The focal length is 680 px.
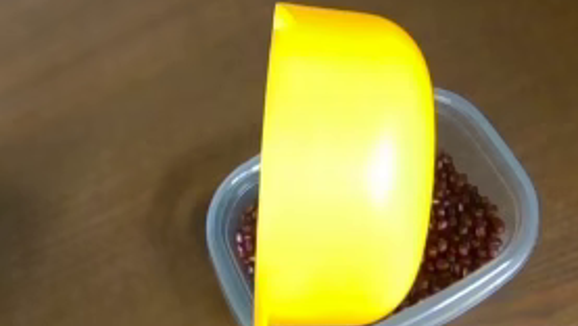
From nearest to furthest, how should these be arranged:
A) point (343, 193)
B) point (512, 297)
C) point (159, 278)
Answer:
point (343, 193), point (512, 297), point (159, 278)

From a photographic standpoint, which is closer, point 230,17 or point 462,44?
point 462,44

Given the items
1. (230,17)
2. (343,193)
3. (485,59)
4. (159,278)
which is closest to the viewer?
(343,193)

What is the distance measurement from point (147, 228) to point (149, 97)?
0.10 meters

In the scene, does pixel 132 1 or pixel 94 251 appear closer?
pixel 94 251

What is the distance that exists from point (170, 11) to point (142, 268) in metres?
0.20

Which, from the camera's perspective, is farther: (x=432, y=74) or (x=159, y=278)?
(x=432, y=74)

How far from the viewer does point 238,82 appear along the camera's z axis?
48.1cm

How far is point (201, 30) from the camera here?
19.90 inches

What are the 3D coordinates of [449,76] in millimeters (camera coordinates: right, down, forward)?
(108, -58, 459)

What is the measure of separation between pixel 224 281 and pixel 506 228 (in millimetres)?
151

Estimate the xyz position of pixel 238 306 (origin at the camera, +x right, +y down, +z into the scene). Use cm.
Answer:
(-2.5, 7.0, 33.3)

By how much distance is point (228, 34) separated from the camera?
501mm

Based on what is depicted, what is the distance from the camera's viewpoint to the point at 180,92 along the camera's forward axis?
48.4cm

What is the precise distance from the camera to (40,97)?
1.636ft

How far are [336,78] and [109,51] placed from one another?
437 mm

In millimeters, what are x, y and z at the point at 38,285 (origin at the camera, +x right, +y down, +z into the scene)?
(-161, 78, 431)

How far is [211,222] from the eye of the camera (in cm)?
35.2

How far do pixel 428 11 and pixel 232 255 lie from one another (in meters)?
0.24

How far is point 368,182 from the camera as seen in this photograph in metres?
0.10

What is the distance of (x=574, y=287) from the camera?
1.272 feet

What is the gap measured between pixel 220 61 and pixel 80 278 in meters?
0.18

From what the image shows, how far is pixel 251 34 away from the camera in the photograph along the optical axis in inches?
19.62
